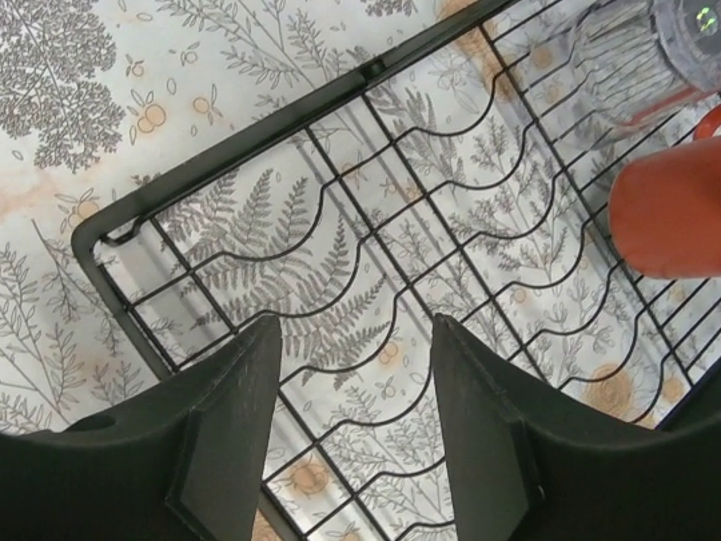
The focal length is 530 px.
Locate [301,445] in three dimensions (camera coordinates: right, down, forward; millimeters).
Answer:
(-33, 96, 290)

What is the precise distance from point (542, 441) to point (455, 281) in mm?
263

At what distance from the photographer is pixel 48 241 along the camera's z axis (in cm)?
25.5

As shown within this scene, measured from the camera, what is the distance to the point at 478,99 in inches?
13.08

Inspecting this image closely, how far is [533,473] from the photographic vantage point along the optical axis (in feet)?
0.21

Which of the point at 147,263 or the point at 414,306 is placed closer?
the point at 147,263

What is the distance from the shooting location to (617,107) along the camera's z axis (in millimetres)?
281

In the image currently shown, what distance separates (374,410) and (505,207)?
5.94 inches

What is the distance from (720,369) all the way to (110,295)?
37.5cm

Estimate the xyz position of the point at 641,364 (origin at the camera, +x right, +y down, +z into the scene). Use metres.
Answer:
(0.196, 0.065, 0.365)

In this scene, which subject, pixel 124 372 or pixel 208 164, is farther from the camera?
pixel 124 372

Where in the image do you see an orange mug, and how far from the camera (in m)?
[706, 199], 0.268 m

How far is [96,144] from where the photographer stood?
263 millimetres

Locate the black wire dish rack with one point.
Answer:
[374,106]

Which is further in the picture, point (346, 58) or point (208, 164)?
point (346, 58)

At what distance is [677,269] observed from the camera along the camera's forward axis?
0.997 feet

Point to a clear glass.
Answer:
(660, 27)

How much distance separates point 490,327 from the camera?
1.079ft

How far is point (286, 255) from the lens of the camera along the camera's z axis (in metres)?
0.29

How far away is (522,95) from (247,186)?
18.8 cm
